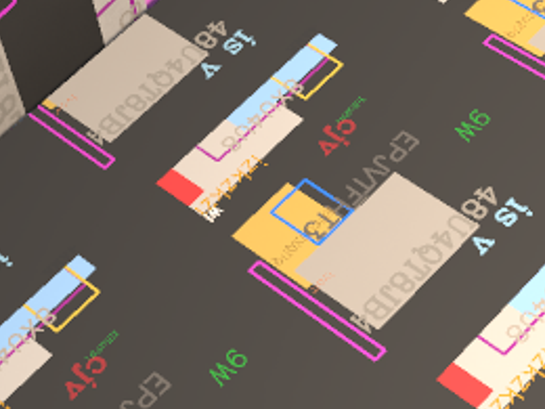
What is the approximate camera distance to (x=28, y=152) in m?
0.42

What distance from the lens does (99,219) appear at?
40.9 centimetres

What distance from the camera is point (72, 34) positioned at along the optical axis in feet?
1.51

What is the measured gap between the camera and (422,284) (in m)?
0.39

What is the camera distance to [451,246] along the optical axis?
1.294ft
